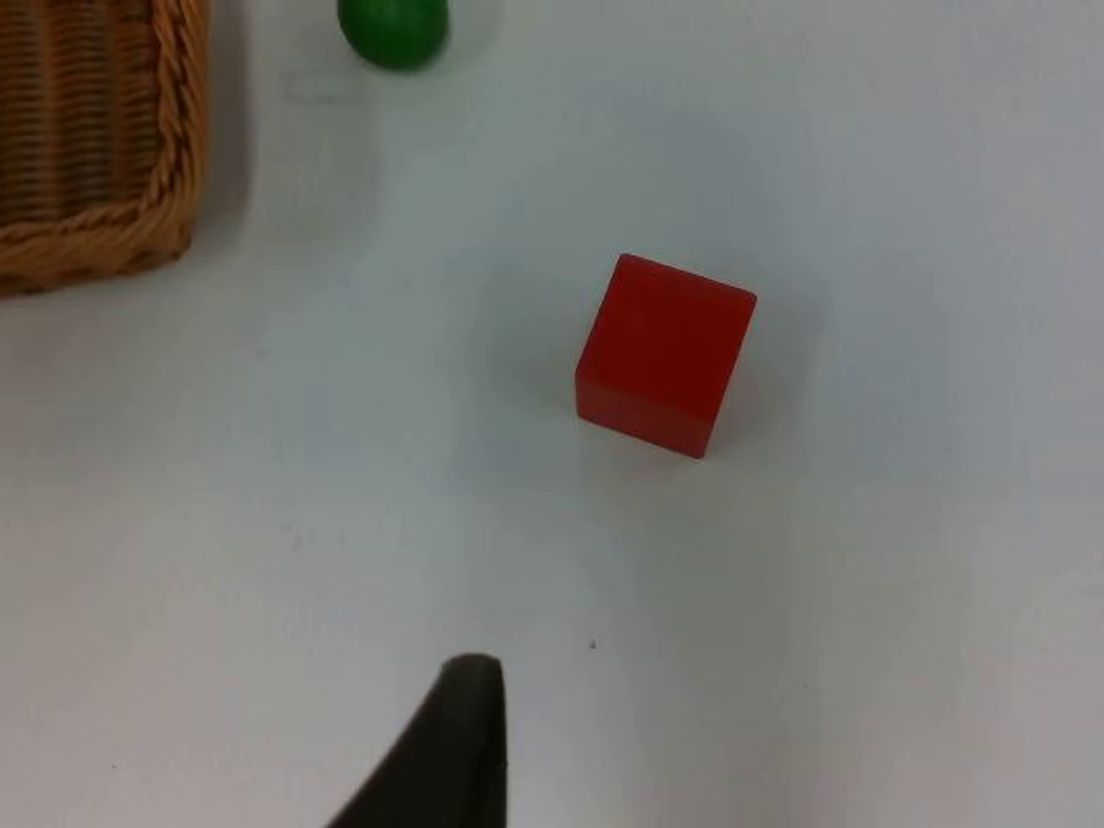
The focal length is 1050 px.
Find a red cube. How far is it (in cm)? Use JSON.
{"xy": [661, 352], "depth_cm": 34.4}
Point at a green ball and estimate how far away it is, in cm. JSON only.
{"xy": [392, 33], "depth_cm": 41.3}
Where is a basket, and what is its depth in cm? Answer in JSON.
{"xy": [100, 76], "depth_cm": 42.4}
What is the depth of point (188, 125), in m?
0.358
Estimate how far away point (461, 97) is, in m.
0.434
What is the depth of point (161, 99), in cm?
37.0
